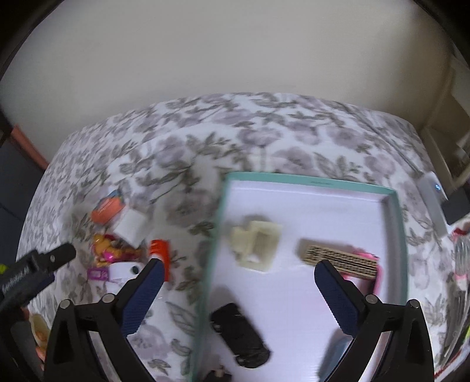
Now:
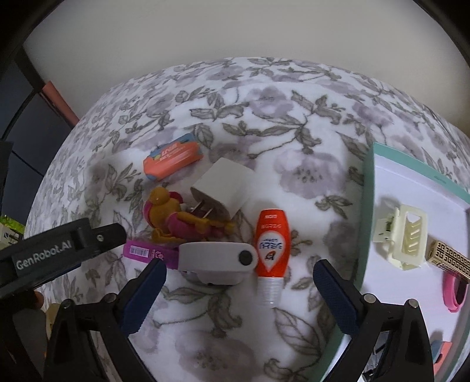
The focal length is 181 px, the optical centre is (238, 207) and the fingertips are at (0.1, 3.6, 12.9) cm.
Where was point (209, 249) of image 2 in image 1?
[118, 266]
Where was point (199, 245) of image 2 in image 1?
[115, 265]
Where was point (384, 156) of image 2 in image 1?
[246, 180]
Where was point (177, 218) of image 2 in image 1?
[108, 250]
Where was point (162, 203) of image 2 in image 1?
[101, 242]
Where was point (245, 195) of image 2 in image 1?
[144, 231]
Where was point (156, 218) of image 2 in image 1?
[99, 251]
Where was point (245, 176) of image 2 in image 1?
[140, 219]
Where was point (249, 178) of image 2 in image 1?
[144, 220]
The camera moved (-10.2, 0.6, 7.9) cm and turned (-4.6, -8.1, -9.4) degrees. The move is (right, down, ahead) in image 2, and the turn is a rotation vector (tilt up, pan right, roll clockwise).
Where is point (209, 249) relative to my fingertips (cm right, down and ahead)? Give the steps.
In image 1: (118, 266)
Lens distortion: too large to triangulate
Depth ≈ 10.9 cm
Right of the camera = (x − centre x) × depth ÷ focal length = (209 − 238) × 10.9 ÷ 181 = -1.7 cm
Down from the camera = (y − centre y) × depth ÷ focal length = (249 − 207) × 10.9 ÷ 181 = 2.5 cm
From the fingertips = (right, down, depth) − fingertips = (-1.7, 2.5, 10.9) − (0.1, 3.6, 12.9) = (-1.8, -1.1, -2.0) cm
Between the fingers? maybe
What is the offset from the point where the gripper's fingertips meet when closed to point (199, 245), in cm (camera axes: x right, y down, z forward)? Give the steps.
In image 1: (115, 265)
Lens distortion: too large to triangulate
Depth ≈ 11.1 cm
Right of the camera = (x − centre x) × depth ÷ focal length = (199 − 238) × 11.1 ÷ 181 = -2.4 cm
Down from the camera = (y − centre y) × depth ÷ focal length = (245 − 207) × 11.1 ÷ 181 = 2.3 cm
From the fingertips = (right, down, depth) − fingertips = (-2.4, 2.3, 11.1) − (0.1, 3.6, 12.9) = (-2.5, -1.3, -1.8) cm
Between the fingers? maybe
